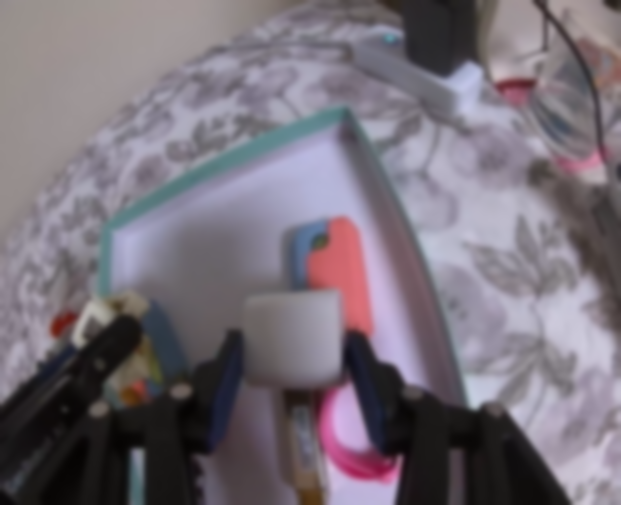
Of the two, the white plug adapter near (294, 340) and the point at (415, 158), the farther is the point at (415, 158).
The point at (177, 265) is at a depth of 20.3 cm.
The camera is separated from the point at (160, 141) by 26.9 cm.
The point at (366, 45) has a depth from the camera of 19.8 cm.
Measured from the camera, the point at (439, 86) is 17.1 cm away.
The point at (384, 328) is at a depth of 15.1 cm.
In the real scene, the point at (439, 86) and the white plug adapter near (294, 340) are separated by 19.9 cm, point to point.
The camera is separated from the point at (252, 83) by 25.6 cm.
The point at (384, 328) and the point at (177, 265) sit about 15.6 cm from each other.
